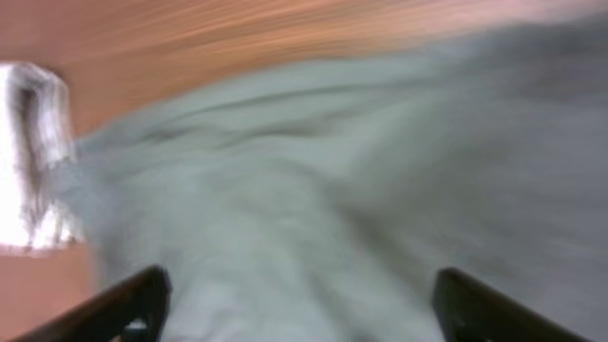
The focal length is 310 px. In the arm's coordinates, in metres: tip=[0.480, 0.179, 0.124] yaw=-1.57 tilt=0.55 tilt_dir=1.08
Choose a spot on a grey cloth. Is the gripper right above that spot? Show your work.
Grey cloth: pixel (328, 177)
Going straight down, the gripper lands at: (393, 192)
Error right in the picture ≈ -0.048 m
Error up in the picture ≈ 0.005 m
Picture right, in the arm's axes = (cos(yaw), sin(yaw)) = (cos(-1.57), sin(-1.57)) = (0.001, -1.000)
Picture up, in the arm's axes = (-sin(yaw), cos(yaw)) = (1.000, 0.001)
Move = error right × picture right + error up × picture up = -0.048 × (0.001, -1.000) + 0.005 × (1.000, 0.001) = (0.005, 0.048) m
New position = tip + move = (0.480, 0.179) + (0.005, 0.048) = (0.485, 0.227) m
Length of the move = √(0.005² + 0.048²) = 0.048 m
Lined up (within 0.02 m)? 0.048 ≥ 0.02, so no
